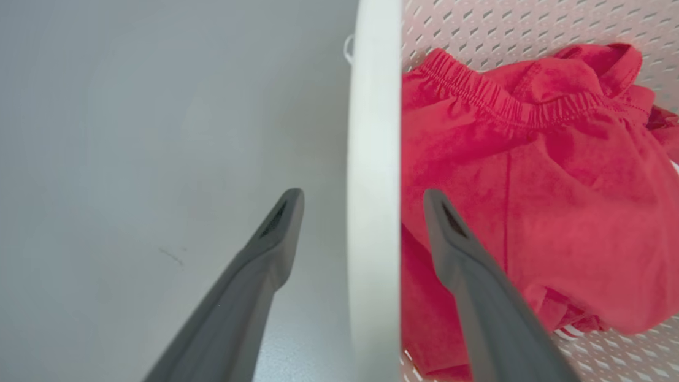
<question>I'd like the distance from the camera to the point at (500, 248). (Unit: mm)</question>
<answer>About 124 mm</answer>
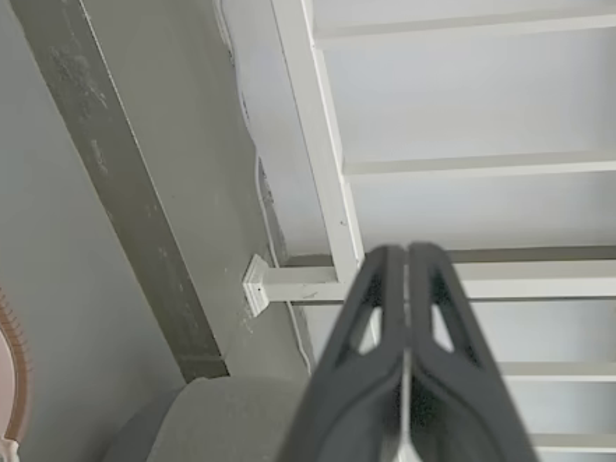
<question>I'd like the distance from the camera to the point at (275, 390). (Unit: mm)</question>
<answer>About 742 mm</answer>
